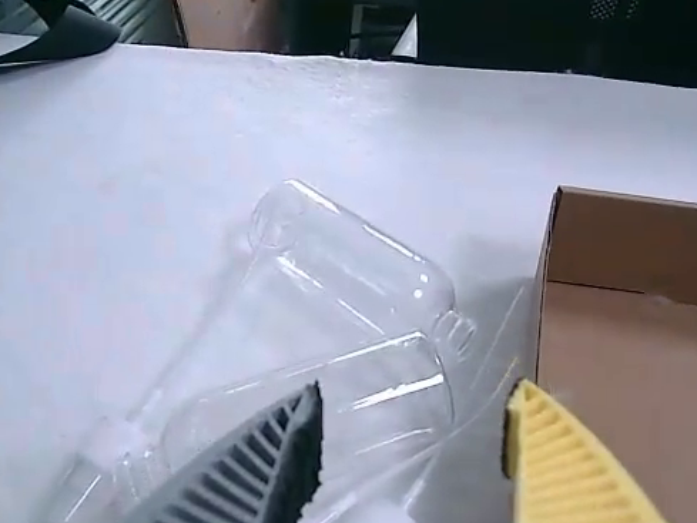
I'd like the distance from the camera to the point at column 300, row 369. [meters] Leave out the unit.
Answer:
0.260
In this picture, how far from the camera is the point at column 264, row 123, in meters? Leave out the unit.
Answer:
0.391
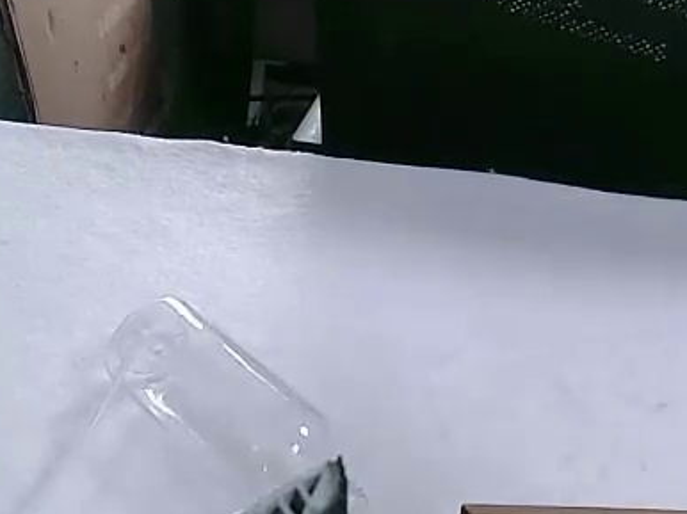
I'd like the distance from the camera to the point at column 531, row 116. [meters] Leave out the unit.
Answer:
0.549
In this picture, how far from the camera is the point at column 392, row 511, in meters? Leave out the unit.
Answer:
0.275
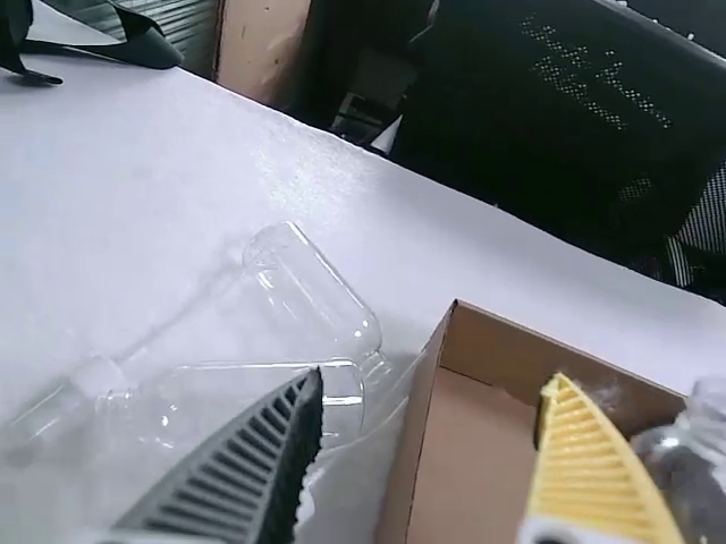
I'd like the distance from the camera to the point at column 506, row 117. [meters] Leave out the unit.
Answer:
0.514
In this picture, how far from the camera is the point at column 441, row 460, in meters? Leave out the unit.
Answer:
0.262
